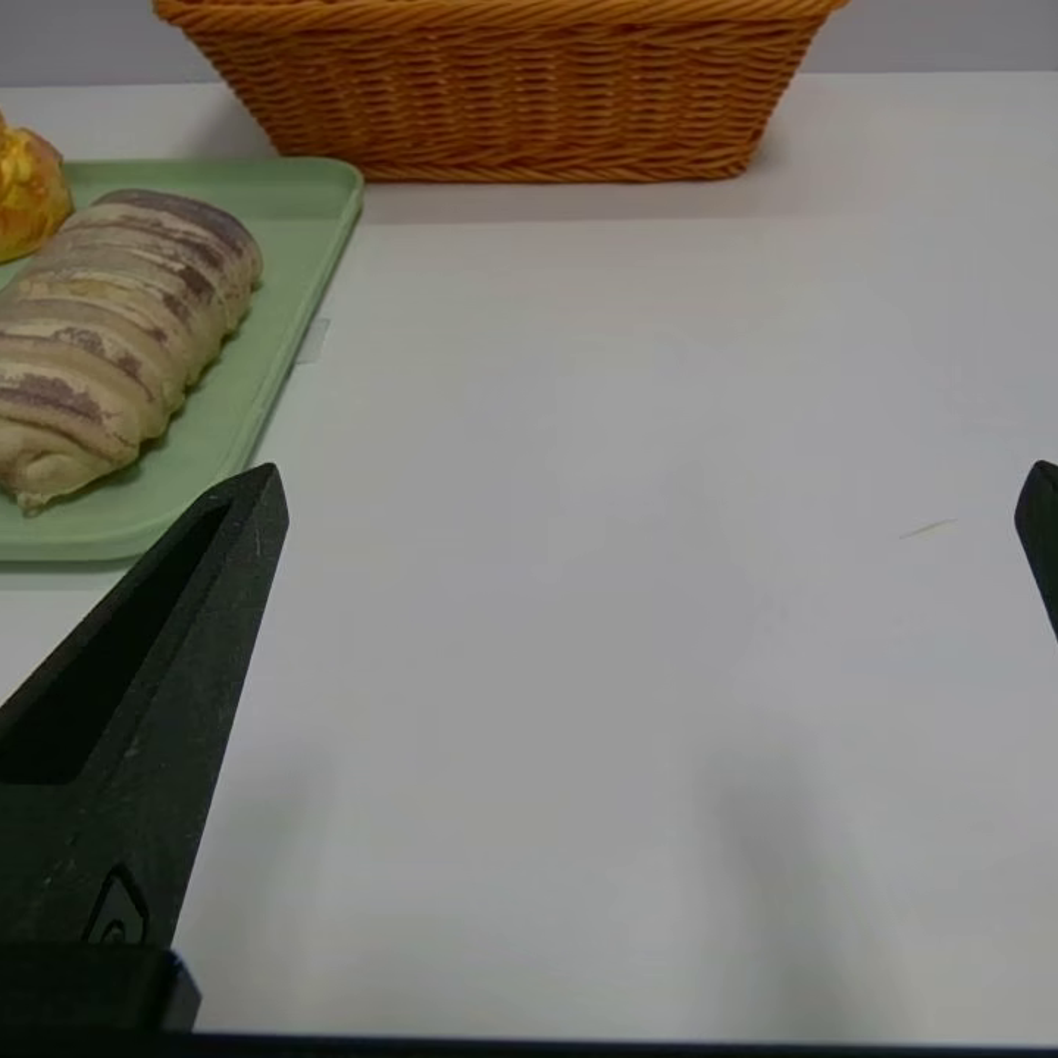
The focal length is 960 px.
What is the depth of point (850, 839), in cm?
19.6
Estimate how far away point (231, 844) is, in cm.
19.9
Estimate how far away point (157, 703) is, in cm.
8.1
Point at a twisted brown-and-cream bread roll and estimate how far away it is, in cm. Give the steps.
Location: (84, 354)
Endpoints: (18, 275), (178, 406)
Apparent span = √((178 − 18)² + (406 − 275)²) = 207 px
Physical span ≈ 6.2 cm
Distance from the camera = focal length × physical span / apparent span = 960 × 6.2 / 207 = 28.8 cm
